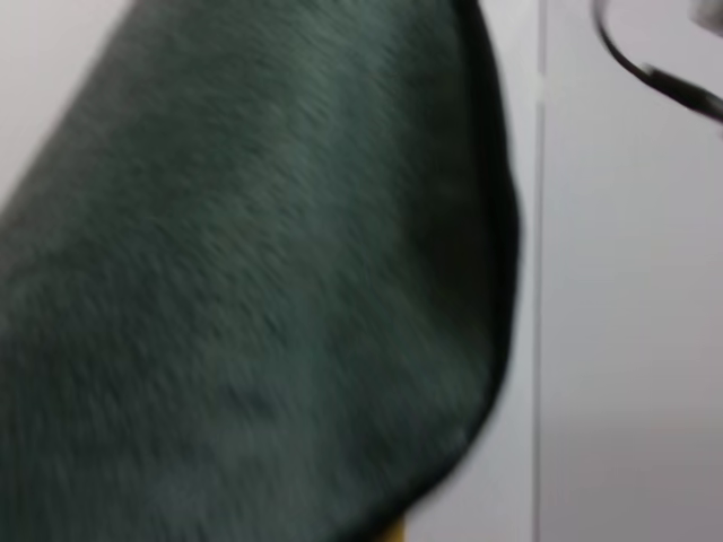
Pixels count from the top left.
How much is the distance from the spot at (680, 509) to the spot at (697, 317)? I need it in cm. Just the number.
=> 20.5
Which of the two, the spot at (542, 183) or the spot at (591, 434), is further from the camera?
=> spot at (542, 183)
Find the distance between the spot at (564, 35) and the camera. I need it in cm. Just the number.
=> 99.7
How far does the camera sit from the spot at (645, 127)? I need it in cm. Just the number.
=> 87.3
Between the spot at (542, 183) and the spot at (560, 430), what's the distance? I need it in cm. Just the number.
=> 33.1
